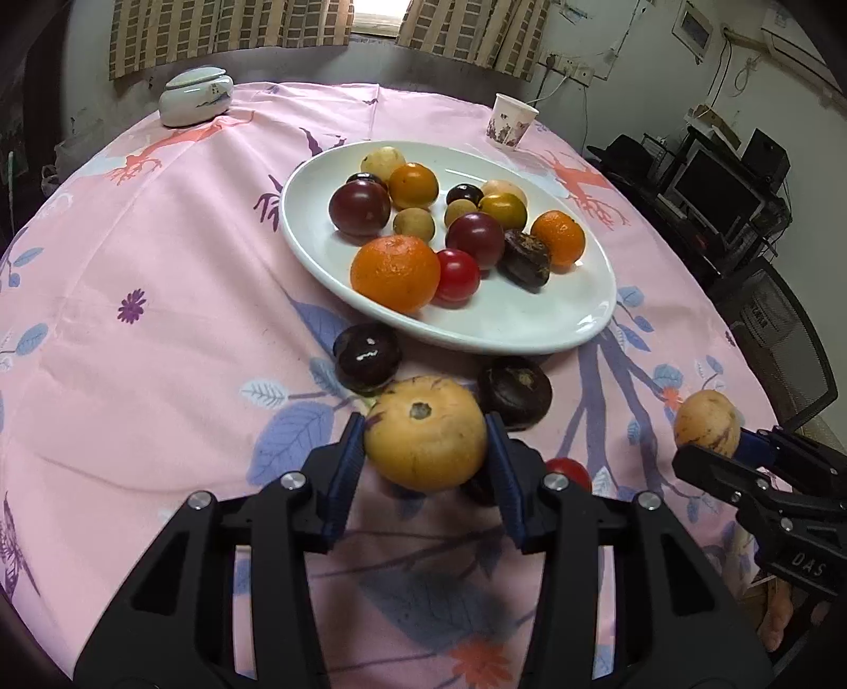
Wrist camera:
Tell me the distance from the viewpoint to the wrinkled dark fruit @ (525, 259). Give it in cm. Answer in a sentence. I'd estimate 20.7 centimeters.
dist the white oval plate @ (530, 328) to the large mandarin @ (395, 273)? Give it in cm. Answer in a sentence. It comes to 9.7 centimeters.
How far apart are the paper cup @ (510, 121) and the lidded white ceramic jar @ (196, 103) in real space, point to point? Give it in cm. Tell me briefly. 49.4 centimeters or so.
How do the paper cup and the red tomato compare, which is closer to the camera? Answer in a sentence. I'd say the red tomato.
What does the dark glossy plum measure across? Give it in cm. Tell me briefly. About 3.1 centimeters.
